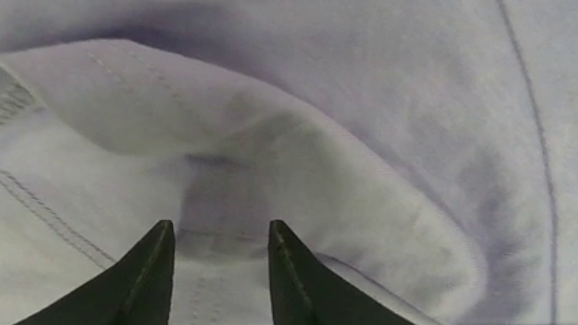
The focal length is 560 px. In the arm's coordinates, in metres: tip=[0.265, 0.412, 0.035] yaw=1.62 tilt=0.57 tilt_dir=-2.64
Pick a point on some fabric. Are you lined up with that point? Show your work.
Fabric: pixel (384, 33)
Going straight down, the gripper lands at: (232, 212)
Error right in the image ≈ 0.037 m
Error up in the image ≈ 0.052 m
Image right, in the arm's axes = (cos(yaw), sin(yaw)) = (cos(1.62), sin(1.62)) = (-0.049, 0.999)
Image up, in the arm's axes = (-sin(yaw), cos(yaw)) = (-0.999, -0.049)
Move = error right × image right + error up × image up = 0.037 × (-0.049, 0.999) + 0.052 × (-0.999, -0.049) = (-0.054, 0.034) m
Target = tip + move = (0.265, 0.412) + (-0.054, 0.034) = (0.211, 0.446) m
Distance to move = √((-0.054)² + 0.034²) = 0.064 m
Lined up (within 0.02 m)? 0.064 ≥ 0.02, so no
